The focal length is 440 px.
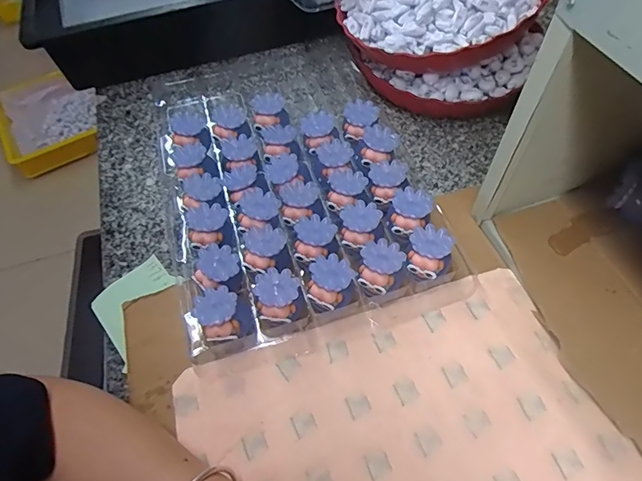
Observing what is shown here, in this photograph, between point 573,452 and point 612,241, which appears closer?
point 573,452

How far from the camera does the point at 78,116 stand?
156.5 centimetres

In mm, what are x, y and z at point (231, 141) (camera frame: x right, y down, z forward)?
(-96, -107, 474)

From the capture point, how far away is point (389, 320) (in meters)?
0.398

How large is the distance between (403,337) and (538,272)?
14.1 cm

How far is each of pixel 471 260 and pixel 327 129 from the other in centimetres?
20.6

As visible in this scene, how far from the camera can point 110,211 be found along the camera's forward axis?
481 mm

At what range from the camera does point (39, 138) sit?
1517 mm

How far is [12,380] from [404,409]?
28.8 centimetres

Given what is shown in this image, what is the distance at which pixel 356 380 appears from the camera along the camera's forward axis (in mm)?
371

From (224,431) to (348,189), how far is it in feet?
0.784

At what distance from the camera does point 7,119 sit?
59.53 inches

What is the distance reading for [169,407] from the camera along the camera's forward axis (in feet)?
1.197

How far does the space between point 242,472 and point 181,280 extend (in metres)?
0.185

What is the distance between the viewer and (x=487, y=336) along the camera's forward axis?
38.1 cm

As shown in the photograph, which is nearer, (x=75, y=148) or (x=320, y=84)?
(x=320, y=84)

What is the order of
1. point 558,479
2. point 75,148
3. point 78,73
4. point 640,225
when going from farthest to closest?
point 75,148
point 78,73
point 640,225
point 558,479

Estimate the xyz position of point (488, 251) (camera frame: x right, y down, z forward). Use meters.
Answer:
(0.168, 0.011, 0.433)

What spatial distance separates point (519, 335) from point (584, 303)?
66 mm

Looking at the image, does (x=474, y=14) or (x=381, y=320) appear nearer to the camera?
(x=381, y=320)

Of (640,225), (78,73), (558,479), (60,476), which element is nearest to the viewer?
(60,476)

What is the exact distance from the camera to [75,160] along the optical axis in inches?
59.95

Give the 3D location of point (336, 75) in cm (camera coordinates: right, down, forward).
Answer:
(2.2, -22.5, 59.5)
